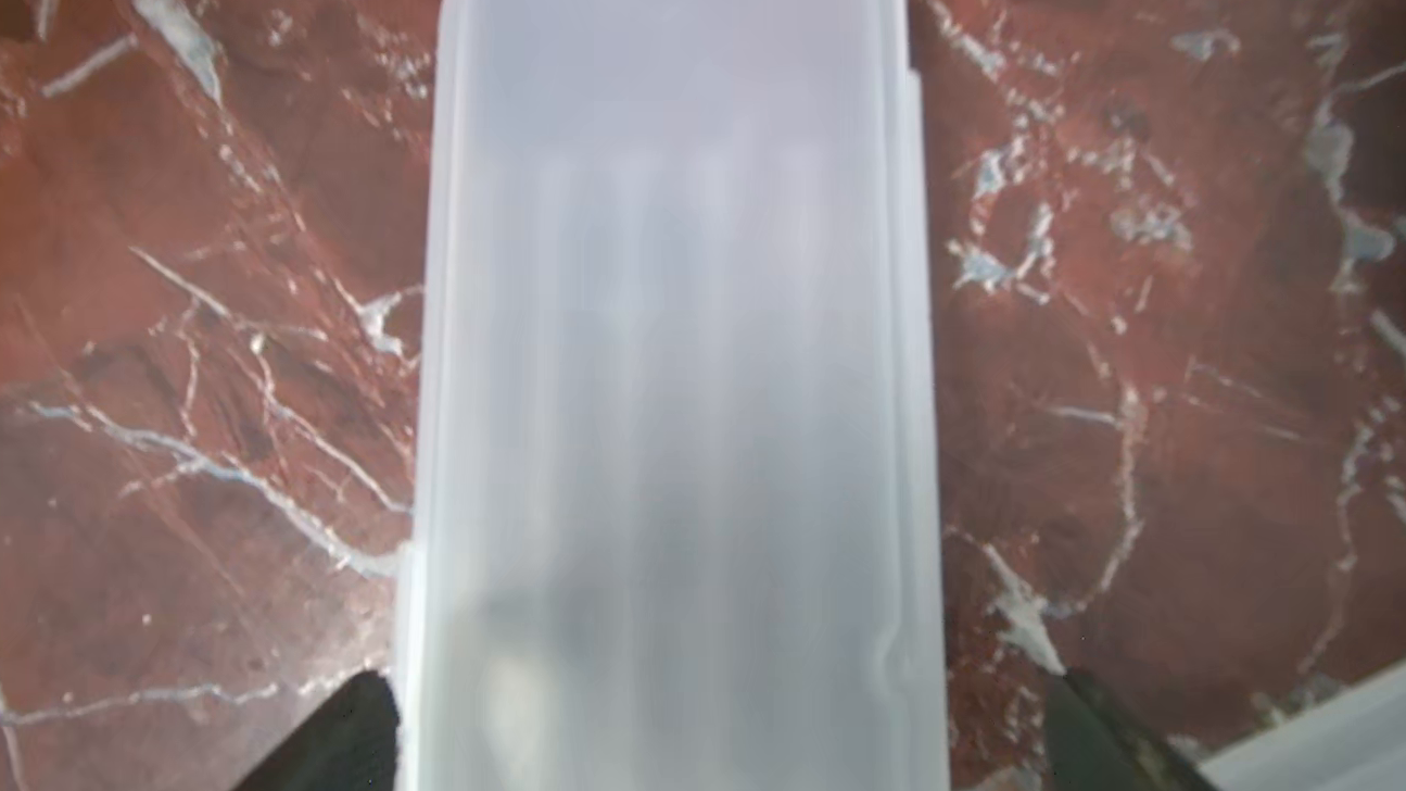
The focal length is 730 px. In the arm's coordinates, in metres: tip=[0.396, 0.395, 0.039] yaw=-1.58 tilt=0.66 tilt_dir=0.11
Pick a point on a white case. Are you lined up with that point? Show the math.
White case: pixel (670, 325)
Going straight down, the gripper lands at: (729, 663)
Gap right in the image ~ -0.010 m
Gap up in the image ~ 0.050 m
Image right, in the arm's axes = (cos(yaw), sin(yaw)) = (cos(-1.58), sin(-1.58)) = (-0.009, -1.000)
Image up, in the arm's axes = (-sin(yaw), cos(yaw)) = (1.000, -0.009)
Move = gap right * image right + gap up * image up = -0.010 * (-0.009, -1.000) + 0.050 * (1.000, -0.009) = (0.050, 0.010) m
New position = tip + move = (0.396, 0.395) + (0.050, 0.010) = (0.446, 0.405) m
Length of the move = sqrt(0.050**2 + 0.010**2) = 0.051 m
Lined up (within 0.02 m)? 0.051 >= 0.02, so no
